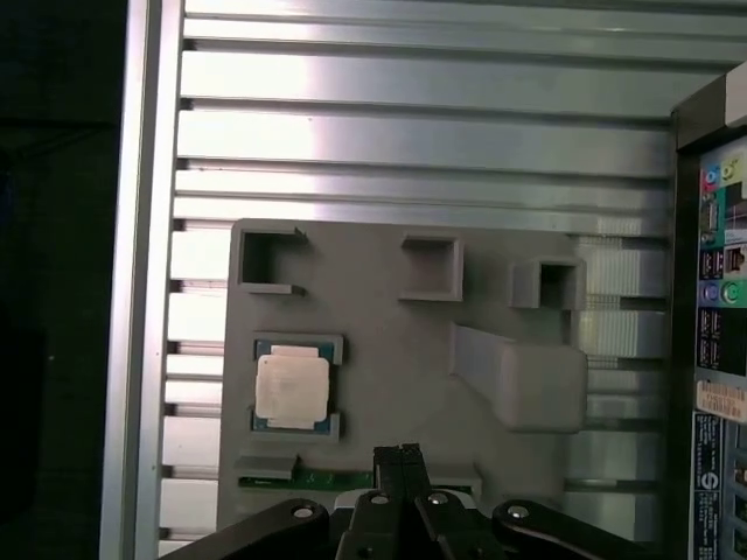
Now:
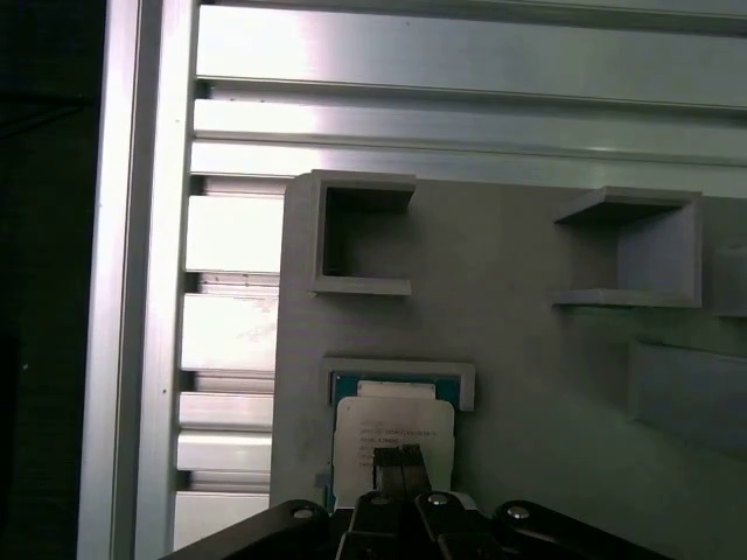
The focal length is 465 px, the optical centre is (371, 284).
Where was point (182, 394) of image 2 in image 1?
[168, 356]
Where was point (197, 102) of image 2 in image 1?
[178, 172]
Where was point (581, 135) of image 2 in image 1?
[424, 190]
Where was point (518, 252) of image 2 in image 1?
[378, 266]
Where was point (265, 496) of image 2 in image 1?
[218, 420]
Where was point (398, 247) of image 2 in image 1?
[301, 264]
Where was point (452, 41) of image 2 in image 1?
[339, 130]
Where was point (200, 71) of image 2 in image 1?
[179, 153]
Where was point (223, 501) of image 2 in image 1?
[193, 422]
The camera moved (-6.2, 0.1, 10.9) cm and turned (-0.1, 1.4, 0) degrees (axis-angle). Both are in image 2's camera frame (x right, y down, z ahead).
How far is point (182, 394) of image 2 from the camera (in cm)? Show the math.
Same point in image 1: (168, 356)
Lens distortion: small
With the camera's turn undone = (168, 356) rotated by (0.1, -1.4, 0) degrees = (154, 356)
Parallax in y = 356 - 394 = -38 px
Pixels from centre = 356 - 284 = 72 px
Depth = (focal length × move down - pixels from centre × move ahead) / parallax = (465 × 0.1 - 72 × 10.9) / (-38) = (46.5 - 784.8) / (-38) = -738.3 / (-38) = 19.4 cm
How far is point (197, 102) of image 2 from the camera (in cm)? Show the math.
Same point in image 1: (178, 172)
Lens distortion: small
With the camera's turn undone = (178, 172) rotated by (0.1, -1.4, 0) degrees = (164, 170)
Parallax in y = 170 - 102 = 68 px
Pixels from centre = 170 - 284 = -114 px
Depth = (focal length × move down - pixels from centre × move ahead) / parallax = (465 × 0.1 - (-114) × 10.9) / 68 = (46.5 - (-1242.6)) / 68 = 1289.1 / 68 = 19.0 cm
